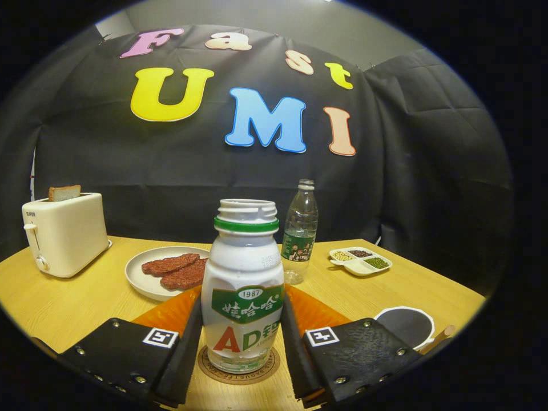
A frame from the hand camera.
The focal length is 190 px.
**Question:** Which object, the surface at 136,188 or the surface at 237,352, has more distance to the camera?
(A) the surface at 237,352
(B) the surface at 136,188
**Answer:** (B) the surface at 136,188

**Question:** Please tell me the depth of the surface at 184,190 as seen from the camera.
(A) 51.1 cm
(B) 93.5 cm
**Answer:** (A) 51.1 cm

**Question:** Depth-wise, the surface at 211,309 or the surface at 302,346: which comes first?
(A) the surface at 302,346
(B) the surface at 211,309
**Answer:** (A) the surface at 302,346

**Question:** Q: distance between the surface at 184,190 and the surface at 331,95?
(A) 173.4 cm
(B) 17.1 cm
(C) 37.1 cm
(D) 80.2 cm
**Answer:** (D) 80.2 cm

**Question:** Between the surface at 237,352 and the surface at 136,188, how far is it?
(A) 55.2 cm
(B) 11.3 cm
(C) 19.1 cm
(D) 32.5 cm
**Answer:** (A) 55.2 cm

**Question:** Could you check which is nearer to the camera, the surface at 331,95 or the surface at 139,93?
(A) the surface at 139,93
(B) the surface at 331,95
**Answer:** (A) the surface at 139,93

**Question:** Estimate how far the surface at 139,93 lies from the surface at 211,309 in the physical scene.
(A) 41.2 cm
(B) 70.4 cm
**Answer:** (B) 70.4 cm

